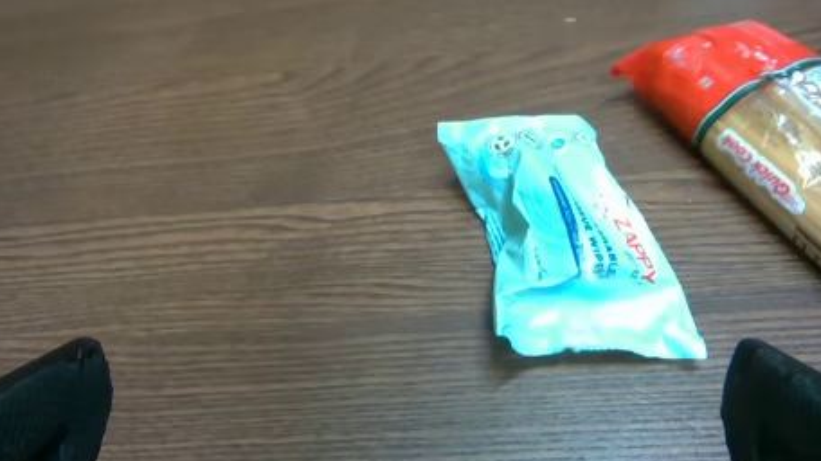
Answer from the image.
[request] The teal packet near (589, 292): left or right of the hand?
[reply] The answer is right.
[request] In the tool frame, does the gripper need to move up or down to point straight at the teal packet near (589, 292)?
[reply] It's down in the gripper's frame.
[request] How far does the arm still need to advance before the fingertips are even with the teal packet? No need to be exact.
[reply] The teal packet: 12cm.
